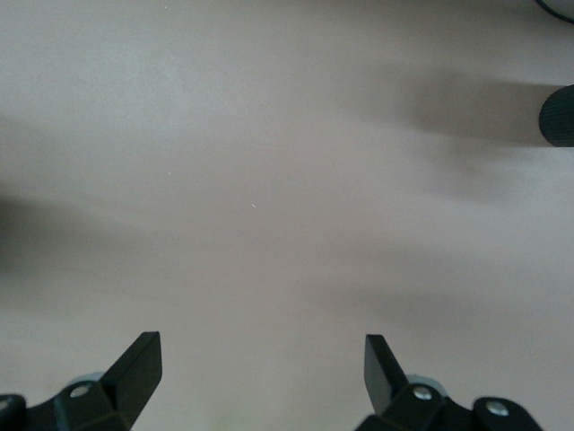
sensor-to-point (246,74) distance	54.5 cm.
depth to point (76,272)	61.1 cm.
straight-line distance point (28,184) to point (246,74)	41.2 cm.
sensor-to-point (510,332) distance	62.8 cm.
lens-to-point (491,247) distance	59.7 cm.
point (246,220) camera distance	59.1 cm.
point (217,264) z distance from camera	60.6 cm.
